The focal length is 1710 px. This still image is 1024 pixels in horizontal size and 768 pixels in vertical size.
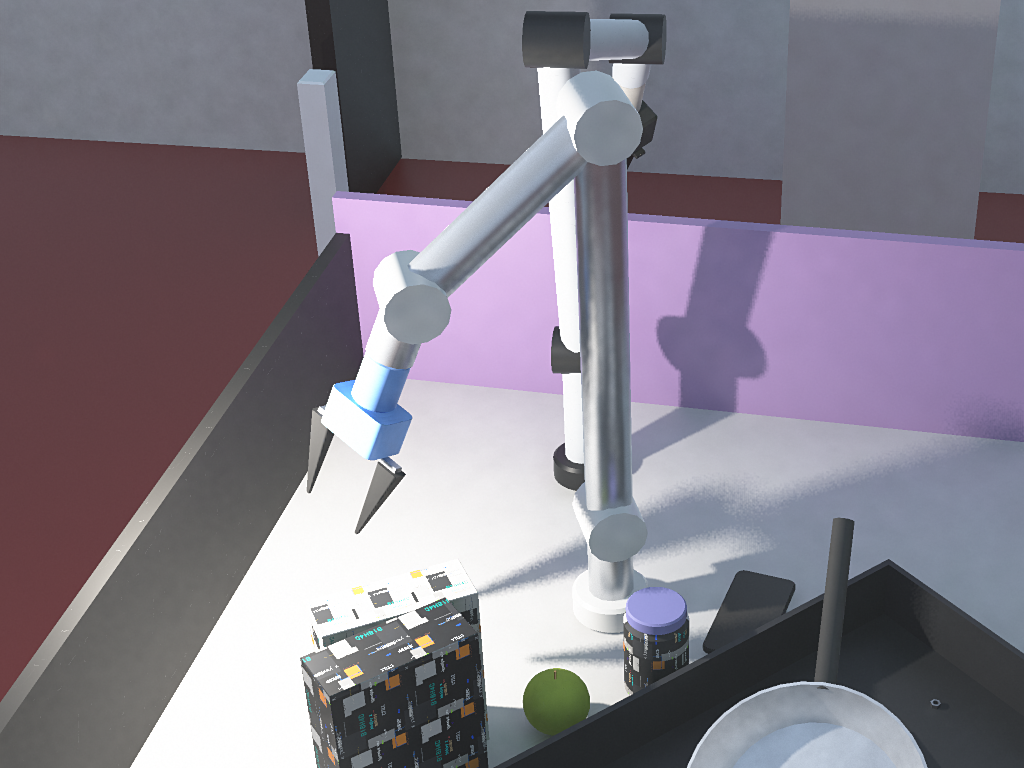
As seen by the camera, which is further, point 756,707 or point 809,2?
point 809,2

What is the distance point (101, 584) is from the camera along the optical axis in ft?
5.615

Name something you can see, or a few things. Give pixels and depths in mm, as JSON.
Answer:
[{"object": "phone", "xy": [748, 607], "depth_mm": 1967}]

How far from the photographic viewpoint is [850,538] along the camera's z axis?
5.598ft

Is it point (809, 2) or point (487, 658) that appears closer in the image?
point (487, 658)

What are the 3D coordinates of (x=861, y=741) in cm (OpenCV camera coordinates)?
(34.0, 34.8, 166.2)

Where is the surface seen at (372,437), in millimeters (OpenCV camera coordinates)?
(-142, 55, 1741)

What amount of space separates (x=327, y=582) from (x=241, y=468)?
0.172 metres

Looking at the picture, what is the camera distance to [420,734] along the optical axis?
1.668 meters

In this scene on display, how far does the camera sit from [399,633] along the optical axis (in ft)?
5.412

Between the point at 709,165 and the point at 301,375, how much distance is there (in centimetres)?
244.3

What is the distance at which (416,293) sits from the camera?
5.483ft

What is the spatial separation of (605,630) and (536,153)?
0.593 metres

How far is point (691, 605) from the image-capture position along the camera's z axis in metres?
1.987

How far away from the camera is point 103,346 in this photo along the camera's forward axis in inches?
152.69

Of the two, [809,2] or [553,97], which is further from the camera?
[809,2]

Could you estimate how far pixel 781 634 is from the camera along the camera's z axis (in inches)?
73.04

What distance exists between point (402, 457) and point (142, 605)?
0.541 m
